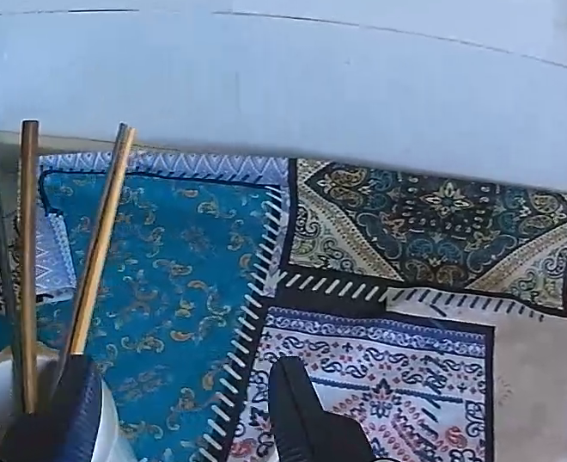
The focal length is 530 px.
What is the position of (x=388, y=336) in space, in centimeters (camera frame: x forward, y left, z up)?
(36.6, -7.6, -7.3)

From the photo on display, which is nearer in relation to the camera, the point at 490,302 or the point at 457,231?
the point at 490,302

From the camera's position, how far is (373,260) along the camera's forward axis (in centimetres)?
41.4

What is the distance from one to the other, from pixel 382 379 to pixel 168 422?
145mm

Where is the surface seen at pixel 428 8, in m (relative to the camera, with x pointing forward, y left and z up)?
(0.301, -0.094, 0.136)

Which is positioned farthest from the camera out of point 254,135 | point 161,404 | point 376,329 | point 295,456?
point 254,135

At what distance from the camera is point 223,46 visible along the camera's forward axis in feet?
1.154

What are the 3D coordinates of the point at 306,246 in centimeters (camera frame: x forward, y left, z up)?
(42.1, -1.8, -1.2)

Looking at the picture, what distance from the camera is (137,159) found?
41.1cm

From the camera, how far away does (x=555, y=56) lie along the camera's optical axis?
301 millimetres

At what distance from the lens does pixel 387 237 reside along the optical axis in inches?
16.69

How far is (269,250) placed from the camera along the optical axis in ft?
1.367

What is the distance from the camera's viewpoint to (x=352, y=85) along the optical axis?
355mm

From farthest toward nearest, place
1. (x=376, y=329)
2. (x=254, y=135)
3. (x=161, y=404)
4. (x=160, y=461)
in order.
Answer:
(x=254, y=135) → (x=376, y=329) → (x=161, y=404) → (x=160, y=461)

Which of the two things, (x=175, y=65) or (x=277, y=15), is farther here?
(x=175, y=65)

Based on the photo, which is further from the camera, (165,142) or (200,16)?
(165,142)

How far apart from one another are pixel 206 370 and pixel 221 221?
135 millimetres

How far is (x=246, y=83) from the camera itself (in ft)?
1.218

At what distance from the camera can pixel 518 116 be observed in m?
0.341

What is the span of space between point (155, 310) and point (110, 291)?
0.133 ft

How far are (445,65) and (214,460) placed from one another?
11.44 inches

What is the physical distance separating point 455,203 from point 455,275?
5.8 cm

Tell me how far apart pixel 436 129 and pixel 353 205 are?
0.299 ft
